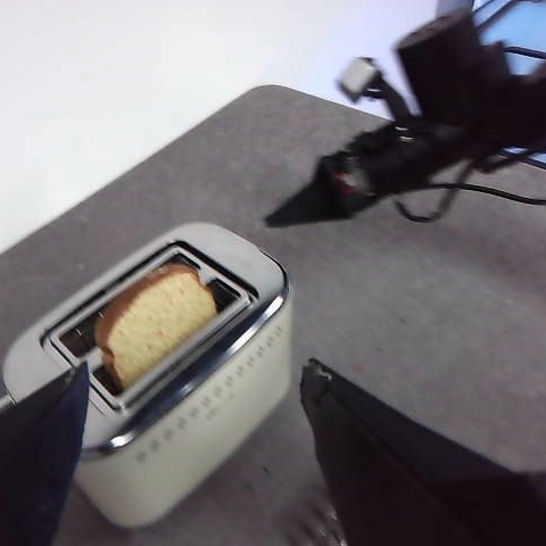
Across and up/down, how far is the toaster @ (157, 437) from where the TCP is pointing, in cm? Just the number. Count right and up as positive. [-3.1, -18.6]
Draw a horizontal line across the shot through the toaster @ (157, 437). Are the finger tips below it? no
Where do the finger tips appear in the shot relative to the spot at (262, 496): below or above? above
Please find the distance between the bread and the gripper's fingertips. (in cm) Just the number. 28.3
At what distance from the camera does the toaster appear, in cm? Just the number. 39.8
